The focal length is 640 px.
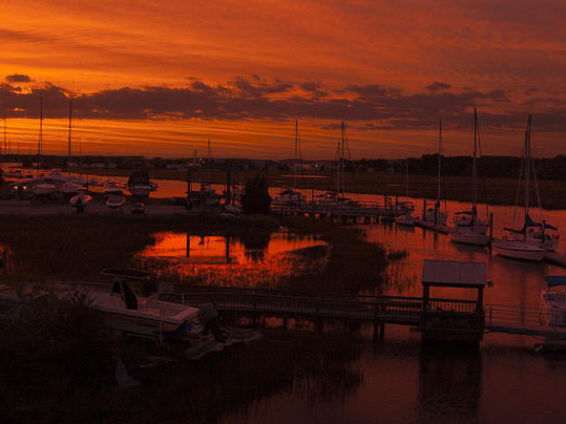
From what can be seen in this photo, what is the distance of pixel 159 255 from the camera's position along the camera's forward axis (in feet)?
134

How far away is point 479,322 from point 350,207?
2096 inches

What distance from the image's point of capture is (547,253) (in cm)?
4898

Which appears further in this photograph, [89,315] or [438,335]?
[438,335]

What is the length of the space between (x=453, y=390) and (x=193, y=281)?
48.3 ft

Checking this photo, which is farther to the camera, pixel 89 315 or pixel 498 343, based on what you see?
pixel 498 343

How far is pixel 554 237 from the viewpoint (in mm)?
51870

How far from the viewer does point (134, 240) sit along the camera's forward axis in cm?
4539

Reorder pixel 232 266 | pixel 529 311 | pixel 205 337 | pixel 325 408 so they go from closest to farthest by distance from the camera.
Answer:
pixel 325 408 → pixel 205 337 → pixel 529 311 → pixel 232 266

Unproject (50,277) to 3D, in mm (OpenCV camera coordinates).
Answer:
(-9114, 2587, 24840)

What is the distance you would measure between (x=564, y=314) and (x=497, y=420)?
9.29 m

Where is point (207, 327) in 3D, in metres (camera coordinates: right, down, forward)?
(-2.61, 3.99, 22.15)

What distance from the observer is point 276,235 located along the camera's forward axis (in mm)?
55913

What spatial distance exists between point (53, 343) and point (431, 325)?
530 inches

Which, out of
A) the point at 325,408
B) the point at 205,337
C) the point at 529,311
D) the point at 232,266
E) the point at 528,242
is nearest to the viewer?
the point at 325,408

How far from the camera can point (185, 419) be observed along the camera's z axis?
1641 cm

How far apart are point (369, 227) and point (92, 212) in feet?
94.1

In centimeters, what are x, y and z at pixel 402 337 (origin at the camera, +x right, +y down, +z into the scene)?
(456, 480, 2515)

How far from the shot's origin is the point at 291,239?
53712 millimetres

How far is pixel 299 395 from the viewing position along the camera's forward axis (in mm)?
18960

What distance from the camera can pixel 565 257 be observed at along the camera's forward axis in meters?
47.6

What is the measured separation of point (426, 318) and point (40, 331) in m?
13.7

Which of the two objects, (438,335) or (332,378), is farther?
(438,335)
